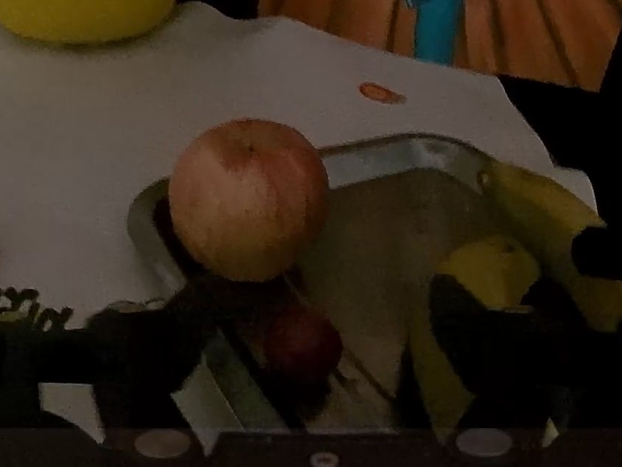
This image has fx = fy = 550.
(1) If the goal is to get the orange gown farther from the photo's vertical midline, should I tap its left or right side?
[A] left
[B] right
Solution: A
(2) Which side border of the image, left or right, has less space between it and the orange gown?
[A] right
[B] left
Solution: A
